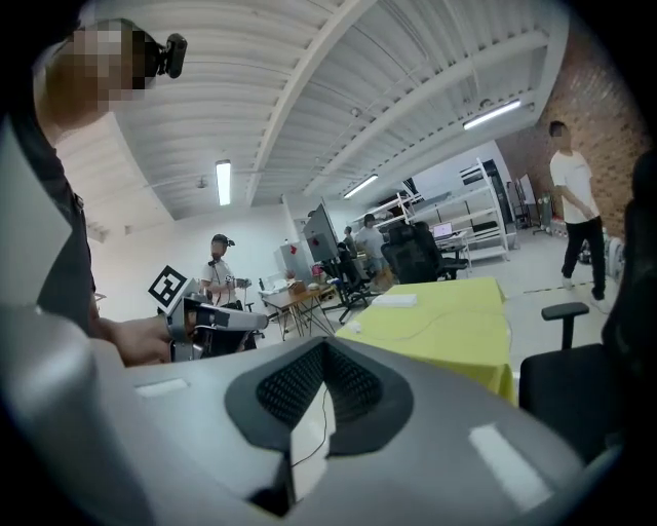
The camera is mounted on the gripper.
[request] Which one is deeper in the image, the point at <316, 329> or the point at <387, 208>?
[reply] point at <387, 208>
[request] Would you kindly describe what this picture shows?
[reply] A wide-angle view of a bright indoor workspace with several people, some wearing head-mounted gear, along with tables, office chairs, shelving and a brick wall.
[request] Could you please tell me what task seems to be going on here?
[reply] Handling or testing gripper equipment
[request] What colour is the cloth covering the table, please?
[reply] Yellow
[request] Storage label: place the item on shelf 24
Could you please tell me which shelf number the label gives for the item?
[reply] Shelf 24
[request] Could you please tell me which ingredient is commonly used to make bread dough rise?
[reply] Yeast
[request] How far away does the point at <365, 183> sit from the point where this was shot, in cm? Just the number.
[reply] 348
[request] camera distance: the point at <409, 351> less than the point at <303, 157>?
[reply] Yes
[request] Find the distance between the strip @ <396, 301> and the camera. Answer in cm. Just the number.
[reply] 69
